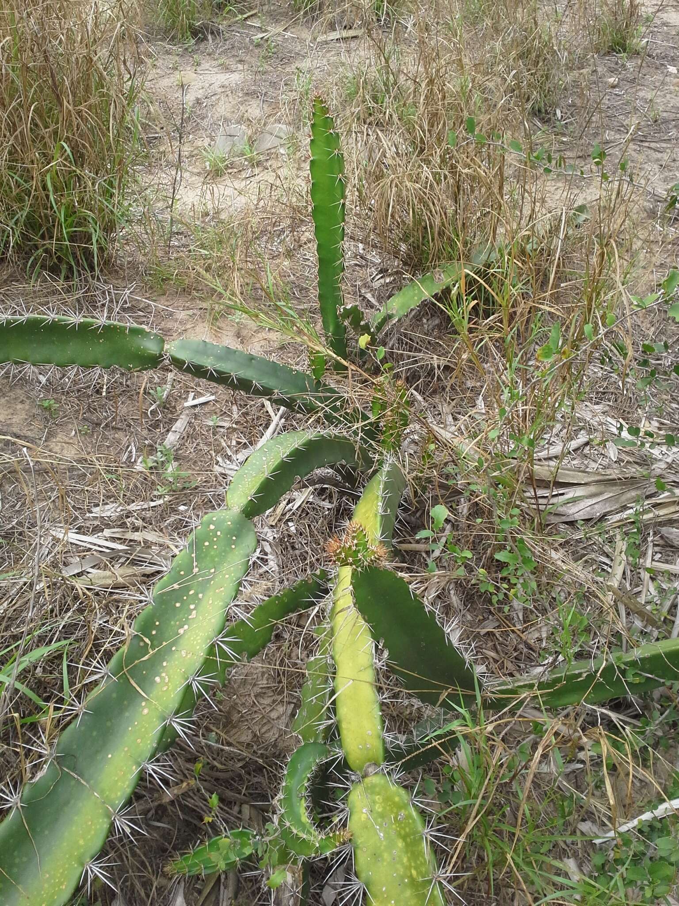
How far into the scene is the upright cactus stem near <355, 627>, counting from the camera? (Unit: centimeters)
106.5 centimeters
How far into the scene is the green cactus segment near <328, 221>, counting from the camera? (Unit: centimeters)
139.7 centimeters
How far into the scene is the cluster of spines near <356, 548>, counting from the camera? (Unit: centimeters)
93.0 centimeters
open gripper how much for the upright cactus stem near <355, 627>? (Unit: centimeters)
4.0 centimeters
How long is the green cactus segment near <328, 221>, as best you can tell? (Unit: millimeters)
387 millimeters
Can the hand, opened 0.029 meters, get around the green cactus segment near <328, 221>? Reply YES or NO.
NO
